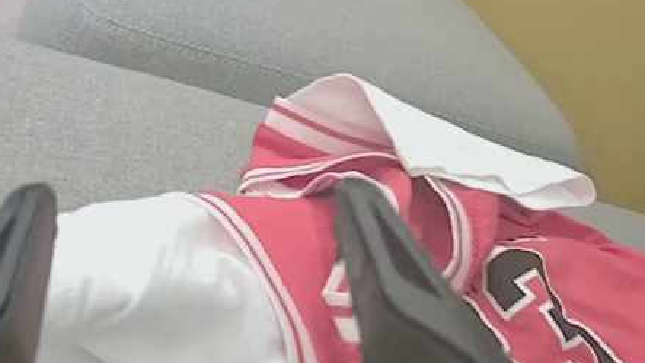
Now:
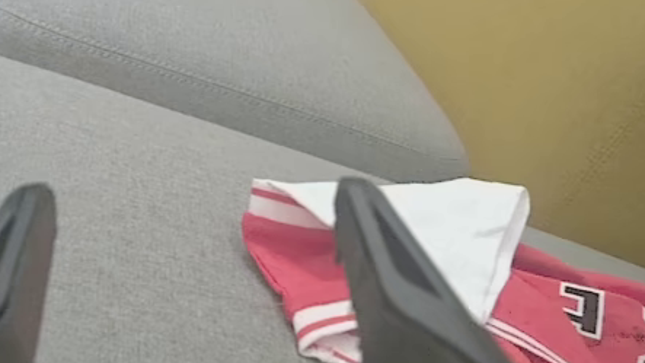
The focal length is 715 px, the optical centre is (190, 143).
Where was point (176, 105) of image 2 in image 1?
hidden
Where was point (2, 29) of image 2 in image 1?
[97, 35]
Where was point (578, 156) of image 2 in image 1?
out of view
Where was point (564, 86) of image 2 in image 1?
out of view
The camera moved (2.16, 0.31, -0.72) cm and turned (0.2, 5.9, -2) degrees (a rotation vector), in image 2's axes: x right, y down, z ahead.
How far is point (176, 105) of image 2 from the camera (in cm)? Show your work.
Same point in image 1: hidden, so can't triangulate
Depth ≈ 63.8 cm
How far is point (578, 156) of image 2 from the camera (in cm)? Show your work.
Same point in image 1: out of view, so can't triangulate
Depth ≈ 70.3 cm
